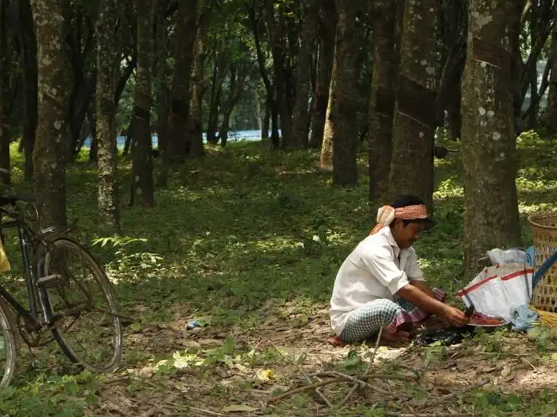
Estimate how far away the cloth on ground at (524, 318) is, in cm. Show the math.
Opposite edges: (510, 318), (539, 318)
Real size: about 21.4 cm
Apparent size = 539 - 510 = 29 px
Focal length: about 910 px
Depth = focal length * real size / apparent size = 910 * 21.4 / 29 = 671.5 cm
